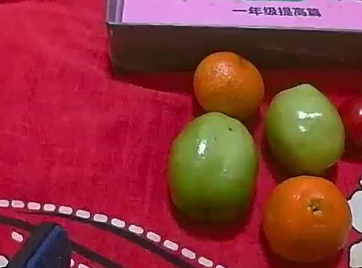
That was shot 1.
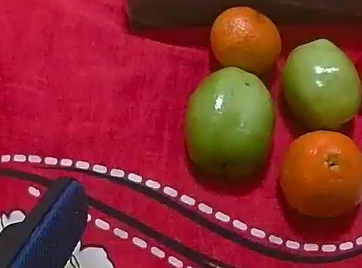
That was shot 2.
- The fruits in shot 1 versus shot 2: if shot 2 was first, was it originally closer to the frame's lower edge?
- no
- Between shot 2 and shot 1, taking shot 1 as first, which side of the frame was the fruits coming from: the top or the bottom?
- the bottom
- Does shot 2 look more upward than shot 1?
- no
